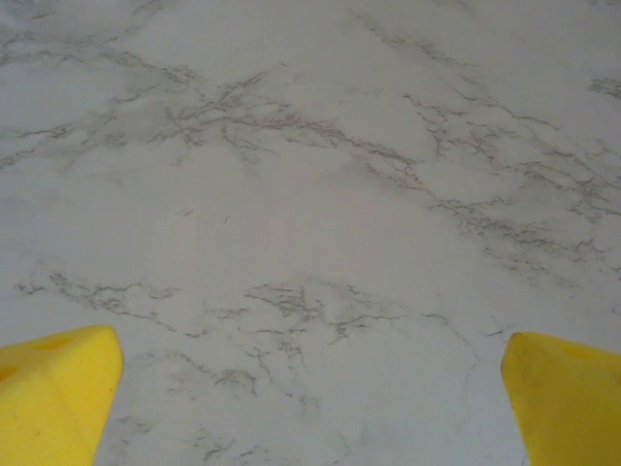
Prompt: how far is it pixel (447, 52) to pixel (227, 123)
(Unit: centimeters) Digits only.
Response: 18.1

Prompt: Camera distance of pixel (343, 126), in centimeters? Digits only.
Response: 27.4

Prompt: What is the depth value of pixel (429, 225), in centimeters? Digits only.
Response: 26.2

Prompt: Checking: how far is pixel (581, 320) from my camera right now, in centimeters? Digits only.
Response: 25.5

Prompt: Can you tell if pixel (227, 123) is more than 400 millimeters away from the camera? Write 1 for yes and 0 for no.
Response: 0

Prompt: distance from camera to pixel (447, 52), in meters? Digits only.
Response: 0.296

